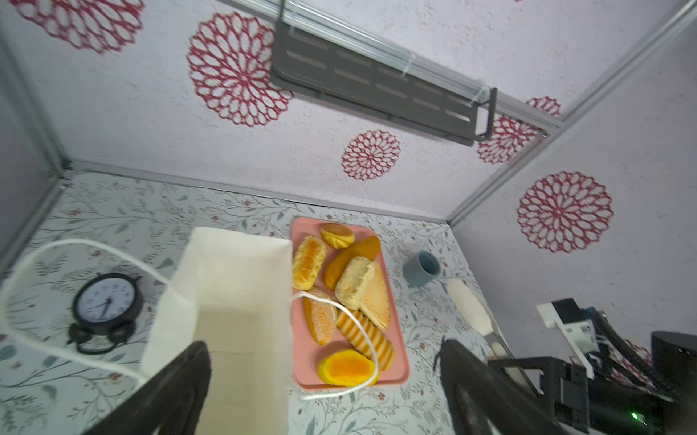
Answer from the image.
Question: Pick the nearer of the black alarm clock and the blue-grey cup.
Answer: Measured from the camera, the closer of the black alarm clock and the blue-grey cup is the black alarm clock.

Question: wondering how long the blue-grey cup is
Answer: The overall length of the blue-grey cup works out to 4.0 inches.

